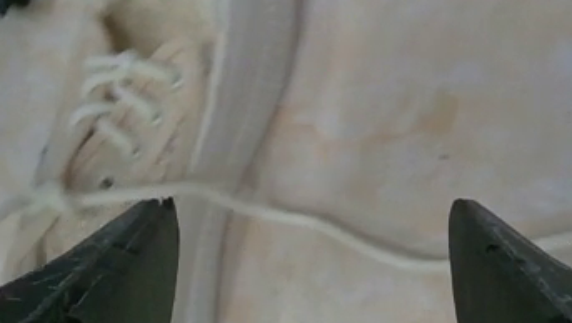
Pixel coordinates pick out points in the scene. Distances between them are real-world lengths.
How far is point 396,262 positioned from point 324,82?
81 mm

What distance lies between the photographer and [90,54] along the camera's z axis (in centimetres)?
31.1

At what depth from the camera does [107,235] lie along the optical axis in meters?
0.121

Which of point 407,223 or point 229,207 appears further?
point 229,207

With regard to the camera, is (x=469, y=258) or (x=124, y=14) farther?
(x=124, y=14)

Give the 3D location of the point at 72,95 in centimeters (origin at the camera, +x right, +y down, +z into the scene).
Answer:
(-9.1, -2.9, 31.4)

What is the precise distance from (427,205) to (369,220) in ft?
0.085

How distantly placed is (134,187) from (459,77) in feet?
0.436

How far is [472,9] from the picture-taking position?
0.902 ft

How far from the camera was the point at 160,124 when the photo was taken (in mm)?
284

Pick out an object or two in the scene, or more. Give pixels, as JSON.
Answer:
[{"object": "loose lace", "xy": [371, 248]}]

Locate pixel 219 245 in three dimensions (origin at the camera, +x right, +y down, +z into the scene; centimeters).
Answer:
(-2.8, 3.6, 31.5)

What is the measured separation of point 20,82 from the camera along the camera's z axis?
40.8 cm

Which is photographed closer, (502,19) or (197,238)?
(502,19)

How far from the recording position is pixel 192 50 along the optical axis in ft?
0.934

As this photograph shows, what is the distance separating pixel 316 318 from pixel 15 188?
19.6 cm

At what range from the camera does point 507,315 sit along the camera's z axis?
10.4 centimetres

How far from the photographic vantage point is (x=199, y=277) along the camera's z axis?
30.9 cm
